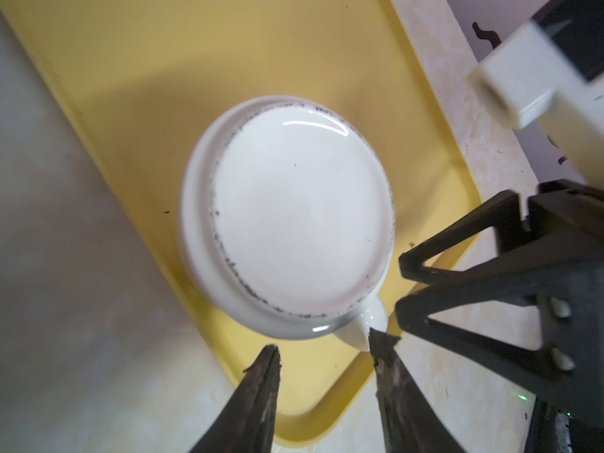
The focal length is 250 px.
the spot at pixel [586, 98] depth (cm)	8.0
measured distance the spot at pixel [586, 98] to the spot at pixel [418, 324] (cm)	10.6
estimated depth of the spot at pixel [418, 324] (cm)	12.0
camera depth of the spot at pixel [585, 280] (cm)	7.6
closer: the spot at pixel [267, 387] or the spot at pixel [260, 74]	spot at pixel [267, 387]
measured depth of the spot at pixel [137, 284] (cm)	13.4
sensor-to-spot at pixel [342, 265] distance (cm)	8.8
